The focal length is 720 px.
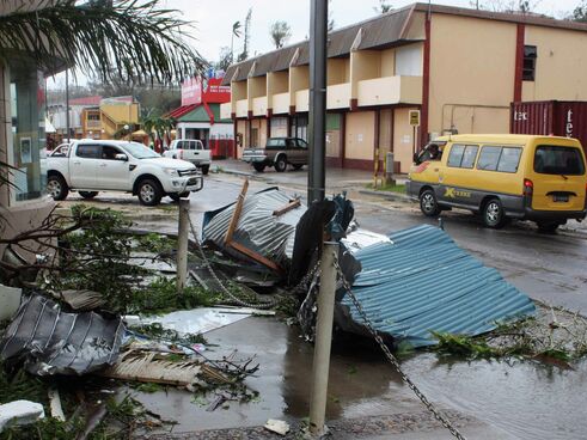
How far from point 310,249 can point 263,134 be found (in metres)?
45.5

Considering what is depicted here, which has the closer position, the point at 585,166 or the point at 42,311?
the point at 42,311

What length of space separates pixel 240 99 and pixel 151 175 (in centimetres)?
3678

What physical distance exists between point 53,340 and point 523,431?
11.1ft

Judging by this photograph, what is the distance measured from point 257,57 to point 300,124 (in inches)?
309

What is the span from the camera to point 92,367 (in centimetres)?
509

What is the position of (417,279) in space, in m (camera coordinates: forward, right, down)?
(7.95, 1.39, 0.66)

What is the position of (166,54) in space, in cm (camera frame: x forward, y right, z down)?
(602, -106, -138)

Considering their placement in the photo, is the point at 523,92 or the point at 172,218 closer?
the point at 172,218

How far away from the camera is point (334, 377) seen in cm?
585

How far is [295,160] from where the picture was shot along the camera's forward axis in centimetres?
3910

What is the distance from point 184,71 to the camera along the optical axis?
6220 mm

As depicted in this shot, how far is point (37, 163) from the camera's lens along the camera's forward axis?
9601 mm

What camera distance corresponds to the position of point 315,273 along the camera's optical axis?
629 centimetres

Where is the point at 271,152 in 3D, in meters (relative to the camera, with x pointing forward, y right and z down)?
(38.60, -1.16, -3.64)

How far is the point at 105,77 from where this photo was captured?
599 centimetres

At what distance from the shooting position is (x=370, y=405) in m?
5.27

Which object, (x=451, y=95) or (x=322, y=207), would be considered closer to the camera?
(x=322, y=207)

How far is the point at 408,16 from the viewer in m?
32.6

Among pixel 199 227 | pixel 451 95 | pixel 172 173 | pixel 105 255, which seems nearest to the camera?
pixel 105 255

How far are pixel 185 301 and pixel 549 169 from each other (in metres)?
10.2

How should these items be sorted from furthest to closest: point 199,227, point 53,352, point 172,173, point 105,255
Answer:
point 172,173 > point 199,227 > point 105,255 > point 53,352

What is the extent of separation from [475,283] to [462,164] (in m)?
9.35
